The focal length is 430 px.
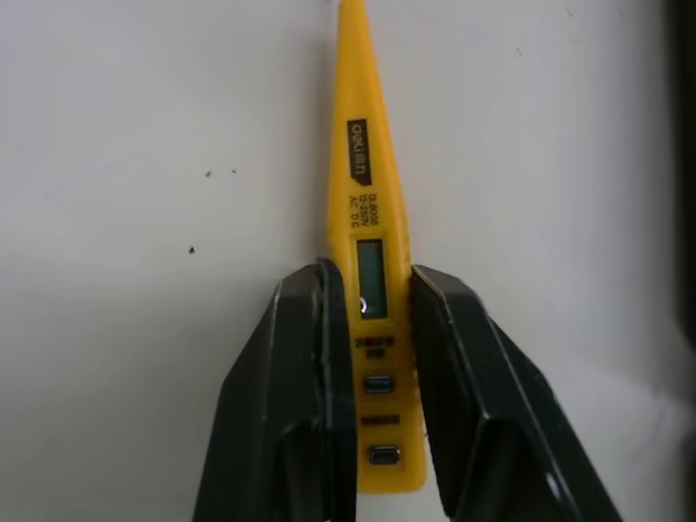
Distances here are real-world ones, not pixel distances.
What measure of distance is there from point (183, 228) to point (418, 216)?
52 mm

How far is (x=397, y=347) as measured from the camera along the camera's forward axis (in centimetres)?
9.0

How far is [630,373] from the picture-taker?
9.7cm

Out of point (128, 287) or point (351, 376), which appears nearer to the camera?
point (351, 376)

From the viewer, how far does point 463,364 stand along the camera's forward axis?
0.064 meters

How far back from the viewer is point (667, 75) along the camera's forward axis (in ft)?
0.358

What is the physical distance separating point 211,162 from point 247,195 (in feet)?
0.037

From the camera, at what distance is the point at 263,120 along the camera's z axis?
0.096 m

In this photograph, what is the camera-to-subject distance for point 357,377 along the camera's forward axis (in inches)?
3.62

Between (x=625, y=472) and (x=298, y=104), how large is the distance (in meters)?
0.110

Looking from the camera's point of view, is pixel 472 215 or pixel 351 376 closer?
pixel 351 376

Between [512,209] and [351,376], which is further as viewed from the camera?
[512,209]

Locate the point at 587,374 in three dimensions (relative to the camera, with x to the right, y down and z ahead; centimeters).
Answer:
(5.4, 2.6, 9.5)

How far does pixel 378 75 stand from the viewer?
0.094 m

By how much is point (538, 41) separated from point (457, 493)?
10.1 cm

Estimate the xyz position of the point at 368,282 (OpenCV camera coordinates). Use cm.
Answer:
(0.4, 0.5, 9.2)

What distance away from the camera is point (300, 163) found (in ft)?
0.313

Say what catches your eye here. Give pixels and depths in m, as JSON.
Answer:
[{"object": "yellow tester pen", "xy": [365, 163], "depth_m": 0.095}]
